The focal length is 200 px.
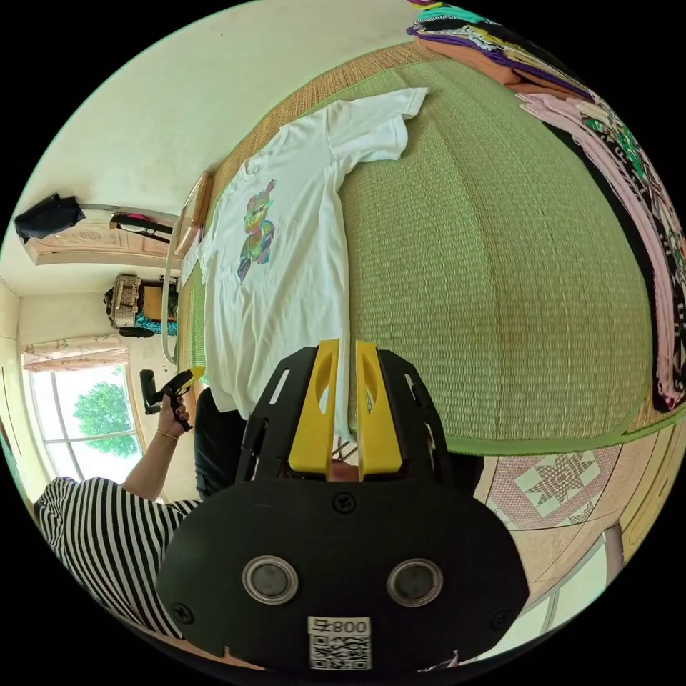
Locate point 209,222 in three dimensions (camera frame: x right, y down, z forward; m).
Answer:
(-0.570, -0.520, 0.624)

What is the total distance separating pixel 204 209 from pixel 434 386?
3.575ft

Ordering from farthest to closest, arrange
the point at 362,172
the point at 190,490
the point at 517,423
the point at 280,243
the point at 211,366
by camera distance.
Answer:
the point at 190,490, the point at 211,366, the point at 280,243, the point at 362,172, the point at 517,423

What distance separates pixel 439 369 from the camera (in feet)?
0.609

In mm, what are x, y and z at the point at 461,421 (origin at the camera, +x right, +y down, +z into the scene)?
(113, 72, 168)

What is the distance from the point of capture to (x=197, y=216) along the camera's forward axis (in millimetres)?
621

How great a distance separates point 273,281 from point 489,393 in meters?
0.368

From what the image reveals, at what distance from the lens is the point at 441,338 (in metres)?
0.185

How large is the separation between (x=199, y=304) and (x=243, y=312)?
41.0 cm

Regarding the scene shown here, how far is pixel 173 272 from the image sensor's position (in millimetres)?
1663

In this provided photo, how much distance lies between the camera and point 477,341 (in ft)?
0.536

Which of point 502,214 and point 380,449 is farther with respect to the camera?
point 502,214

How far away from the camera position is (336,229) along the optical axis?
0.252 metres

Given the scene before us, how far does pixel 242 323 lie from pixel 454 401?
42.8 centimetres

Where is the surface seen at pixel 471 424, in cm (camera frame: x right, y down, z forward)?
(12.0, 7.3, 16.2)

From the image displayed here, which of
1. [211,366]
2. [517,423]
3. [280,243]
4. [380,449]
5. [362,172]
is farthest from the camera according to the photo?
[211,366]

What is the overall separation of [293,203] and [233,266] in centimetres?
25.1

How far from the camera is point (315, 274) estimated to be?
0.928ft

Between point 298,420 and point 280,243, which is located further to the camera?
point 280,243

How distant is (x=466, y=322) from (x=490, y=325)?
0.078 feet

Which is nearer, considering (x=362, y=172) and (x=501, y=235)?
(x=501, y=235)

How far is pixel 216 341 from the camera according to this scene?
517mm

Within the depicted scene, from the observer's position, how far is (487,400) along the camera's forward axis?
154mm
